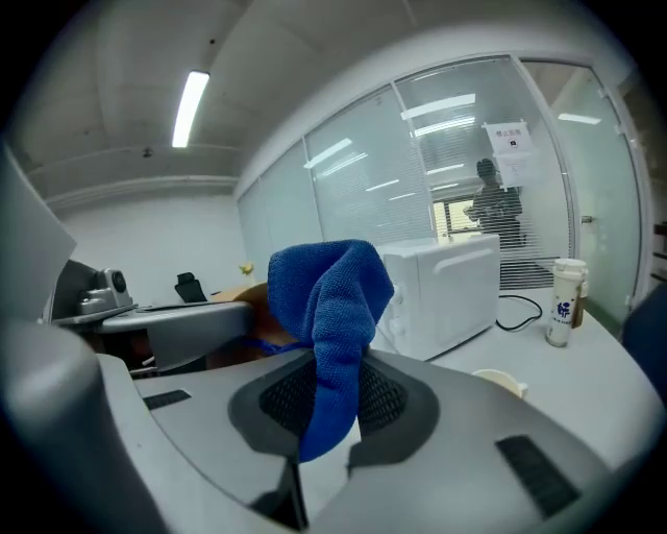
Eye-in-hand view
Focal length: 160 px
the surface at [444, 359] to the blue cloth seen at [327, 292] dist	37.2 centimetres
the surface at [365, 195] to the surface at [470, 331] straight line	123.8 centimetres
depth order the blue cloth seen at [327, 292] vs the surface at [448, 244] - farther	the surface at [448, 244]
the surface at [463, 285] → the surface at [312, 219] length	161.2 centimetres
